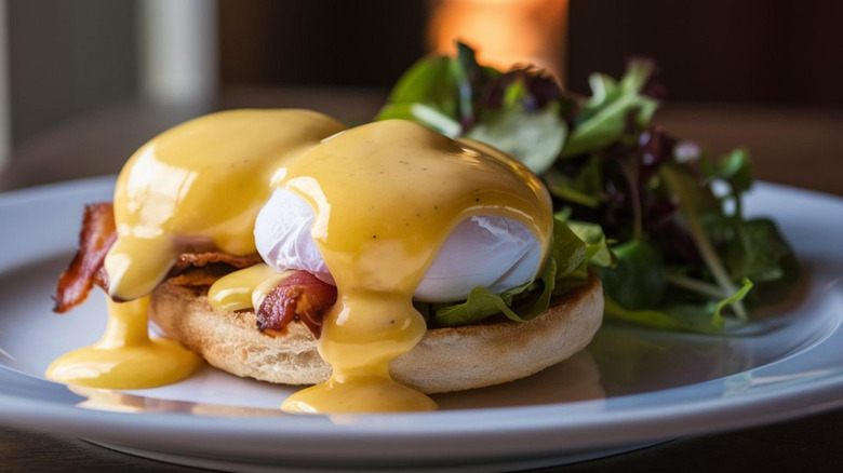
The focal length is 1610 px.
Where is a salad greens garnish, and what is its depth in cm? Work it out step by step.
Position in the image: (611, 193)
Edge pixels: (413, 67), (773, 300)
Size in the image = √((773 - 413)² + (300 - 67)²) = 429 px
Actual size ≈ 12.0 cm
Distance from the camera = focal length · actual size / size in the image = 1610 · 12.0 / 429 = 45.0 cm
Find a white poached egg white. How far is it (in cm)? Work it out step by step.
Position in the image: (445, 275)
Edge pixels: (255, 232), (538, 265)
Size in the image = √((538 - 255)² + (265 - 232)²) = 285 px
Actual size ≈ 5.8 cm
Distance from the camera = focal length · actual size / size in the image = 1610 · 5.8 / 285 = 32.8 cm
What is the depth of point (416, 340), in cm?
31.8
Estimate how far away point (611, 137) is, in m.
0.450
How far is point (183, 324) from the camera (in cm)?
34.9
